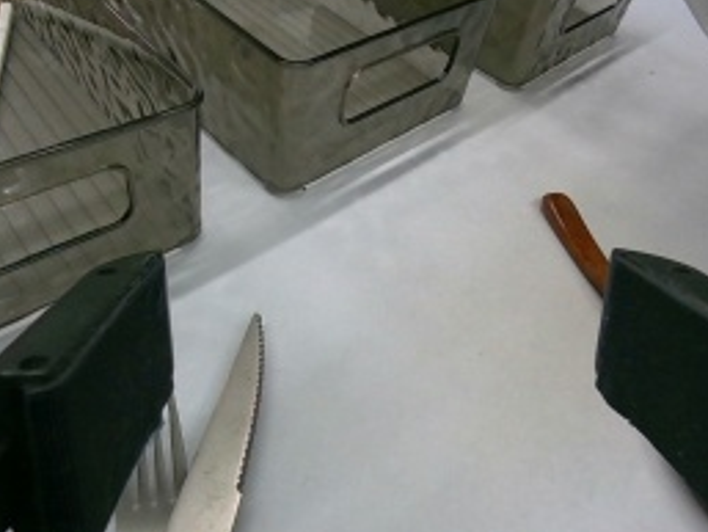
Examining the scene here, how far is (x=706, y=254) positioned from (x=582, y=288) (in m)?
0.083

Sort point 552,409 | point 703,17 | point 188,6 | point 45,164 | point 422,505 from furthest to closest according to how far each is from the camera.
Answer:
point 703,17, point 188,6, point 552,409, point 422,505, point 45,164

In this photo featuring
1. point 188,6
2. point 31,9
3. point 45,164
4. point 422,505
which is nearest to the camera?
point 45,164

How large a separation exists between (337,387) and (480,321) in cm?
7.4

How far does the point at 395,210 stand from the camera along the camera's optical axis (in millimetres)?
304

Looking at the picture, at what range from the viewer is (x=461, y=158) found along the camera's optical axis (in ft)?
1.110

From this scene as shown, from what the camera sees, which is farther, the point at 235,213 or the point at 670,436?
the point at 235,213

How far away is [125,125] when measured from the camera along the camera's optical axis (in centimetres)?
20.1

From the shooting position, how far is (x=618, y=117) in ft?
1.279

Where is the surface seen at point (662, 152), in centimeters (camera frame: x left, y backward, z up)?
(-19.1, -37.2, 7.0)

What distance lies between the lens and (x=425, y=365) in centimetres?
24.9

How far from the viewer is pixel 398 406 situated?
9.29 inches

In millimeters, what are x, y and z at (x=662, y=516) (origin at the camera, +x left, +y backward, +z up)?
(-113, -225, -92)

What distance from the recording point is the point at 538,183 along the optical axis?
0.335m

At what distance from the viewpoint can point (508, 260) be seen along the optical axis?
0.294 metres

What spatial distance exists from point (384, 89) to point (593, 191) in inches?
5.31

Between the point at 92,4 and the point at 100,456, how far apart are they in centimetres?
24.9

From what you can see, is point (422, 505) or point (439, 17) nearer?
point (422, 505)

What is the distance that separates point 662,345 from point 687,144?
13.95 inches

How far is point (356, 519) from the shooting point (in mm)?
207

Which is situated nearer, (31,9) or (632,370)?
(632,370)

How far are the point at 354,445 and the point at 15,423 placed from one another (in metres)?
0.170

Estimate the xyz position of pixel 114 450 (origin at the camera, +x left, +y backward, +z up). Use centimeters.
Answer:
(3.1, -7.8, -2.4)
